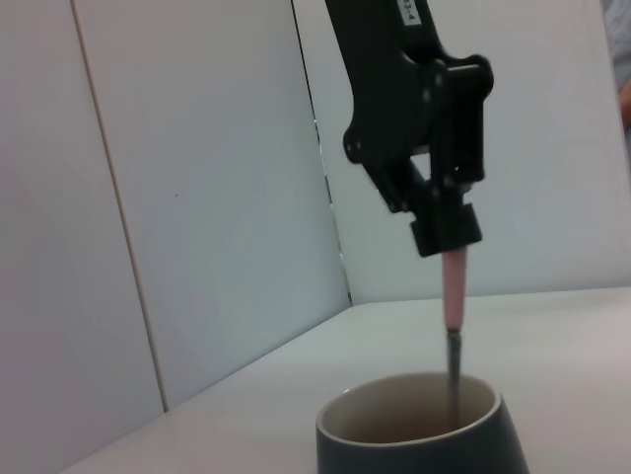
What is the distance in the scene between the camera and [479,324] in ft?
2.223

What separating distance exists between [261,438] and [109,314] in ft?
0.616

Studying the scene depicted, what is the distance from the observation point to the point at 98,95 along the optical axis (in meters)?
0.579

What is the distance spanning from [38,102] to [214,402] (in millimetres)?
325

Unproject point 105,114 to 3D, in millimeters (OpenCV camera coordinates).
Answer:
(-196, -121, 583)

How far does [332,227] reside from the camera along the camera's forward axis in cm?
91.6

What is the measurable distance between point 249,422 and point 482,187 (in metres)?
0.446

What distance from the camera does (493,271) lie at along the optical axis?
2.638ft

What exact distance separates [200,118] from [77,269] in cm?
24.3

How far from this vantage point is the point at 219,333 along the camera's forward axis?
26.71 inches

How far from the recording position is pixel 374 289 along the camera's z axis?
912 mm

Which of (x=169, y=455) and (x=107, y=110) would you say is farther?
(x=107, y=110)

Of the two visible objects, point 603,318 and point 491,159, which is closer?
point 603,318

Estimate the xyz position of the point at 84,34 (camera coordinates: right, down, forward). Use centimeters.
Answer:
(-21.2, -19.5, 57.4)

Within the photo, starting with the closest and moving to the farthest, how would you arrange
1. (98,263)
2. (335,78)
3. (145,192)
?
(98,263) → (145,192) → (335,78)

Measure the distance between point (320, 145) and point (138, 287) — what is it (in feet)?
1.381

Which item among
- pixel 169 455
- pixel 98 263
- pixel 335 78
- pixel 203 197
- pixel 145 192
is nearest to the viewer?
pixel 169 455

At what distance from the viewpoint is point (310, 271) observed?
0.849 metres

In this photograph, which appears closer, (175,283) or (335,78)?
(175,283)

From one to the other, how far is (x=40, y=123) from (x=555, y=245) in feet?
1.954

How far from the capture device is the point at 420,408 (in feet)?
0.935

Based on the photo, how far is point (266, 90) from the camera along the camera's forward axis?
0.814 metres

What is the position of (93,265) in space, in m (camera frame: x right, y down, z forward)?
(-0.197, 0.023, 0.551)
